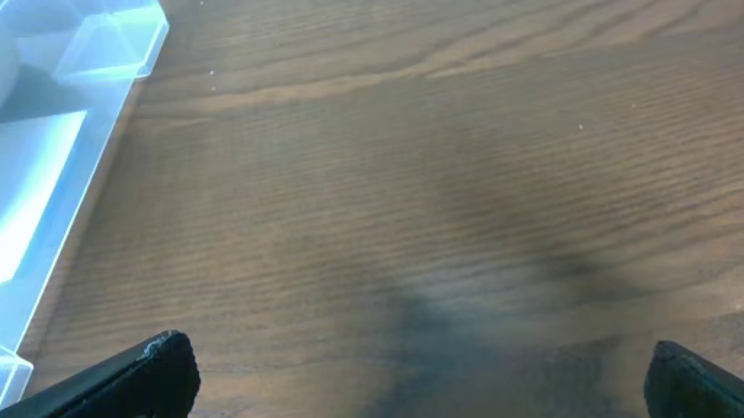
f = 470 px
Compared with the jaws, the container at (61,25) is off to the left.
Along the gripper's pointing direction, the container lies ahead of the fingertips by 32.0 cm.
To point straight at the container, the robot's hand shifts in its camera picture up.
